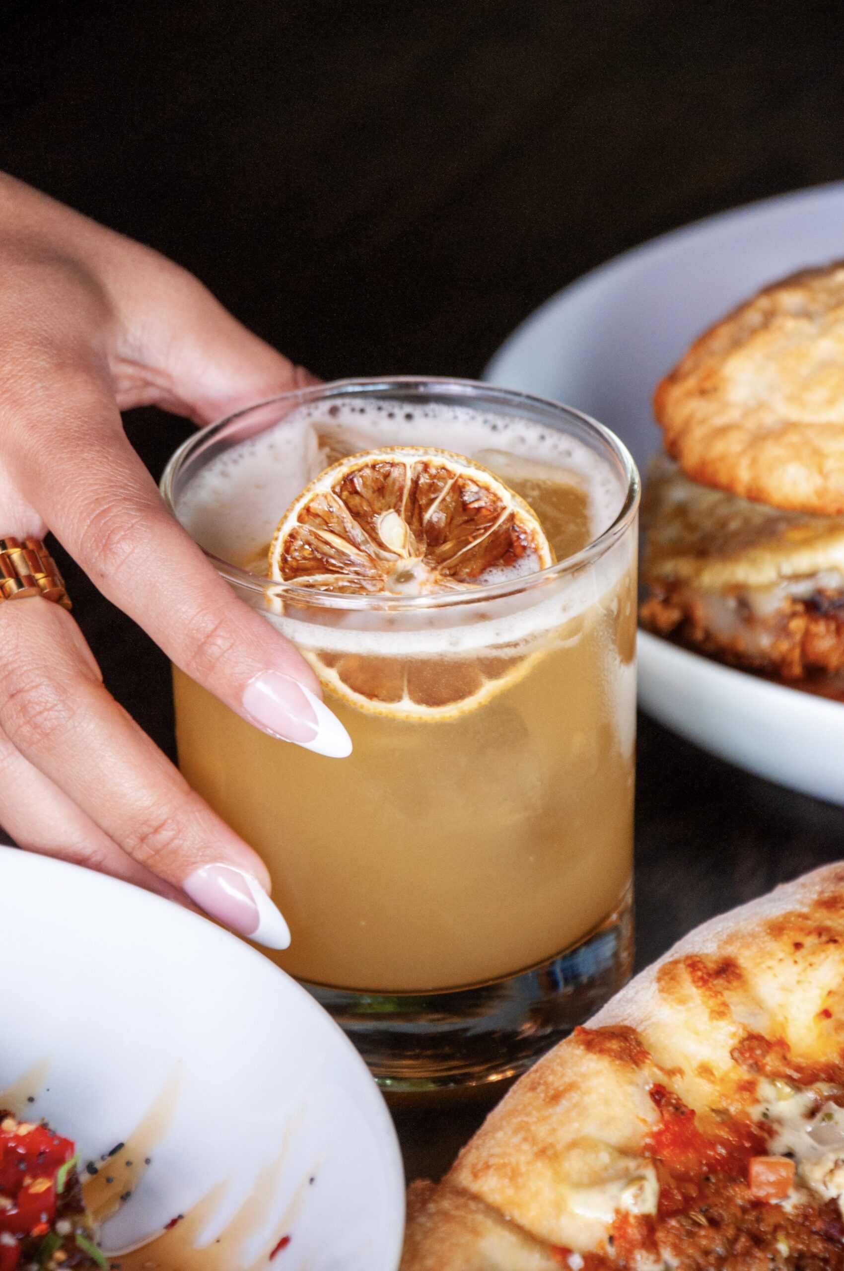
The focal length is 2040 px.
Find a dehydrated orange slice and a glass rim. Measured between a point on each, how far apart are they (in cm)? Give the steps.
Dehydrated orange slice: pixel (409, 558), depth: about 35.7 cm
Glass rim: pixel (434, 600), depth: about 33.3 cm
Gap across the image: about 0.9 cm
Depth gap = 35.7 - 33.3 = 2.4 cm
Distance = sqrt(gap across the image^2 + depth gap^2) = sqrt(0.9^2 + 2.4^2) = 2.6 cm
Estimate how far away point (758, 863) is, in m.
0.420
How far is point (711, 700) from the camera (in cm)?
42.0
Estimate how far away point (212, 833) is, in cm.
36.3
